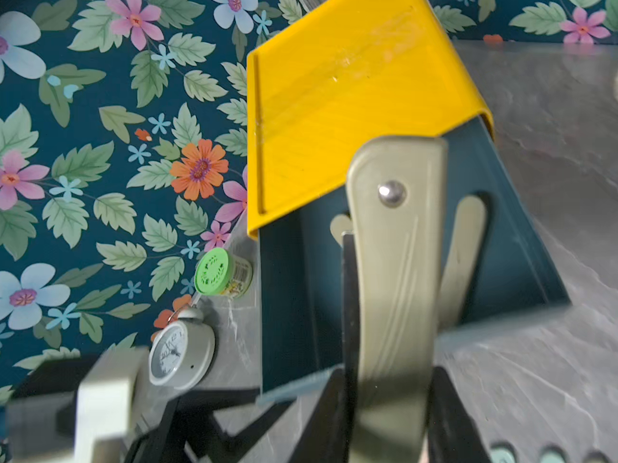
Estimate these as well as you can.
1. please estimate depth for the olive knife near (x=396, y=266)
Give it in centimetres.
6.8 centimeters
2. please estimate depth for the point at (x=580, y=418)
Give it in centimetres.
25.8 centimeters
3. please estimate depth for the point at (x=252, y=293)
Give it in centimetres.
54.0 centimeters
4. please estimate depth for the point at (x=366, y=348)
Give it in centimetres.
7.5 centimeters
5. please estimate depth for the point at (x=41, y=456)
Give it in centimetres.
18.1 centimeters
